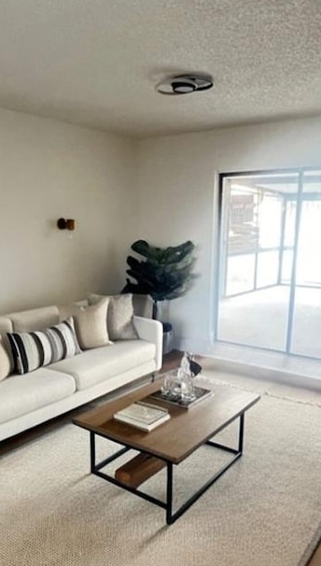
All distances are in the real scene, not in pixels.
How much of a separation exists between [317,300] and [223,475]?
193 inches

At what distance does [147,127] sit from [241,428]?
10.5 ft

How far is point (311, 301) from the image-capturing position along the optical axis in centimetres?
697

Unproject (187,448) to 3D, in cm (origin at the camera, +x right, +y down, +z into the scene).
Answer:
(13, 85, 214)

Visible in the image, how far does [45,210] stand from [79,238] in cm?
55

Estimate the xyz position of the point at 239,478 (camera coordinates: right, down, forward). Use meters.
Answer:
(0.48, 1.20, 2.57)

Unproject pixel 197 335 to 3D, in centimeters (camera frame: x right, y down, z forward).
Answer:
(43, 66, 515)

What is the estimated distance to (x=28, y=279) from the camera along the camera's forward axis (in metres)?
4.03

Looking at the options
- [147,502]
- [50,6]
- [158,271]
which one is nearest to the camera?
[50,6]

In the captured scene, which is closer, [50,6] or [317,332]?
[50,6]

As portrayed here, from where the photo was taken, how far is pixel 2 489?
2.35 meters

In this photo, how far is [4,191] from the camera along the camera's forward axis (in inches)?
148

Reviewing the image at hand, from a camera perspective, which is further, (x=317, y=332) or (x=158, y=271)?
(x=317, y=332)

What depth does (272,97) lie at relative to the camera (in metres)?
3.52

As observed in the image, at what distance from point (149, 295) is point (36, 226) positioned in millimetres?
1457

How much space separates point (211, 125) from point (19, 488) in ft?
12.5

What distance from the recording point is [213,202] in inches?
192

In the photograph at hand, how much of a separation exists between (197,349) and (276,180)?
209 centimetres

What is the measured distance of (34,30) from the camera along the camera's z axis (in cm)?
216

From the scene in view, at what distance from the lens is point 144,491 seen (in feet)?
7.88

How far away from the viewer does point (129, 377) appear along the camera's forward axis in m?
3.69

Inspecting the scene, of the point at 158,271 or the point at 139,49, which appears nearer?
the point at 139,49

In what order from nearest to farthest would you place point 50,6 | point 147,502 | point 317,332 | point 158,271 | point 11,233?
point 50,6
point 147,502
point 11,233
point 158,271
point 317,332
